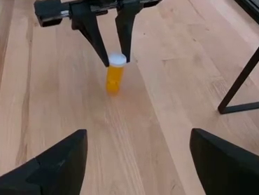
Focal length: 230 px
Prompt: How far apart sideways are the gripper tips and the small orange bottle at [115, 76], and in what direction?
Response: 1.3 centimetres to the left

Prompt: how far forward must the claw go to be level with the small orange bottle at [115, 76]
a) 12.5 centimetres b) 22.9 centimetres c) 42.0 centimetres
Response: b

